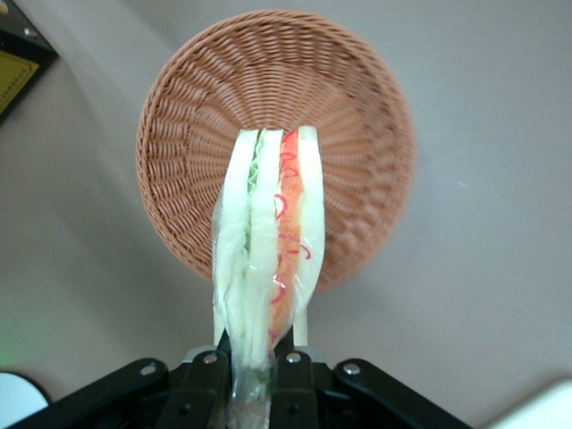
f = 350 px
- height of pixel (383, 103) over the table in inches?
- 1.8 inches
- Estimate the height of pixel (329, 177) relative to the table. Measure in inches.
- 0.7 inches
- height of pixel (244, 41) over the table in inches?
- 1.5 inches
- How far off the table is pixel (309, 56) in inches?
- 0.9 inches
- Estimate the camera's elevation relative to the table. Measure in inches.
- 16.0 inches
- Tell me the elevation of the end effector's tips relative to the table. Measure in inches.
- 10.0 inches
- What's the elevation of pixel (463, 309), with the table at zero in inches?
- 0.0 inches
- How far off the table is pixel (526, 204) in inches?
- 0.0 inches
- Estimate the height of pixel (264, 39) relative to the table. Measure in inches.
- 1.4 inches
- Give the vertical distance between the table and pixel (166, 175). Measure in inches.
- 1.2 inches
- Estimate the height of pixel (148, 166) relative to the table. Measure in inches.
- 1.9 inches
